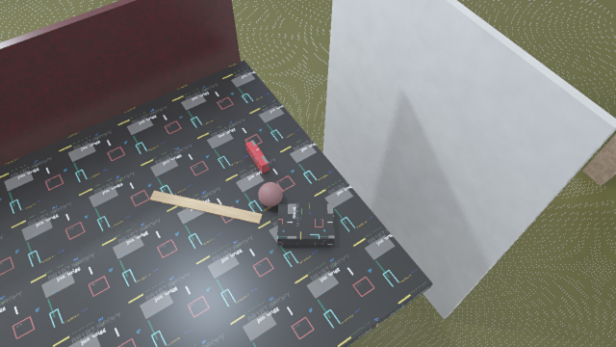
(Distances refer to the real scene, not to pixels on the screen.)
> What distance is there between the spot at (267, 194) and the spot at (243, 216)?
about 8.2 cm
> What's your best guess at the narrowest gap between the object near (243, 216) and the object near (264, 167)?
about 11.1 cm
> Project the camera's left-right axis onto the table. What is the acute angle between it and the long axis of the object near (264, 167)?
about 58 degrees
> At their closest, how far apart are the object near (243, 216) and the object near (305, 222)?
about 3.8 cm
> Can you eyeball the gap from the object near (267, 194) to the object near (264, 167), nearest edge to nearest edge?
about 5.3 cm
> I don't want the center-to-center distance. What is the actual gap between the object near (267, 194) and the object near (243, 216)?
about 2.1 cm
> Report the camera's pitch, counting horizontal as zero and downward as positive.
about 56 degrees
